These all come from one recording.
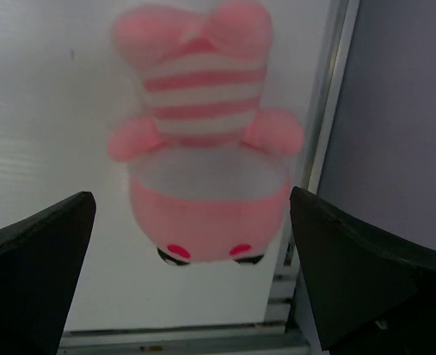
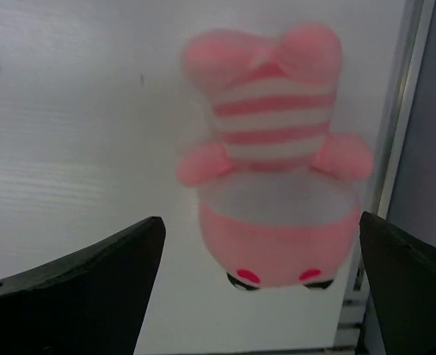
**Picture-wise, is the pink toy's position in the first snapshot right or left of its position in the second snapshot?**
left

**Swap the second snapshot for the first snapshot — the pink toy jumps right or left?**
left

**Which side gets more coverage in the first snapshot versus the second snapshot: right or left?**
right

